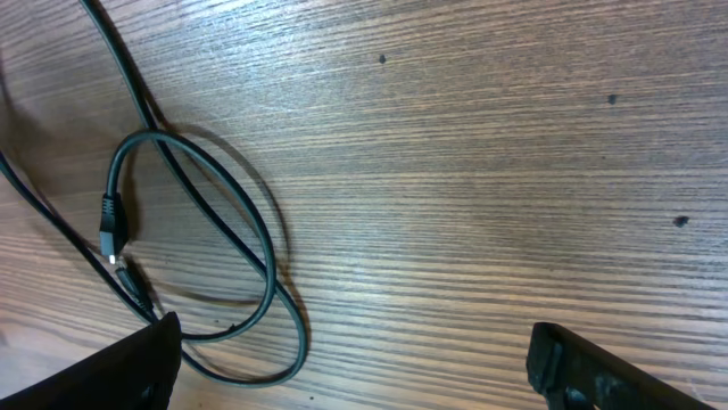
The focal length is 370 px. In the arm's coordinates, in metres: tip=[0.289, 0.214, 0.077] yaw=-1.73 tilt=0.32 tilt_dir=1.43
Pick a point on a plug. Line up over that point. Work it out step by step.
Plug: pixel (112, 229)
Where the gripper would land: (422, 203)
Gap right in the image ≈ -0.193 m
Gap up in the image ≈ -0.042 m
Image right, in the arm's axes = (cos(yaw), sin(yaw)) = (cos(-1.73), sin(-1.73)) = (-0.159, -0.987)
Image up, in the arm's axes = (-sin(yaw), cos(yaw)) = (0.987, -0.159)
Move = gap right × image right + gap up × image up = -0.193 × (-0.159, -0.987) + (-0.042) × (0.987, -0.159) = (-0.011, 0.197) m
New position = tip + move = (0.289, 0.214) + (-0.011, 0.197) = (0.278, 0.411) m
Length of the move = √((-0.011)² + 0.197²) = 0.197 m
Lined up before the move (within 0.02 m)? 0.197 ≥ 0.02, so no
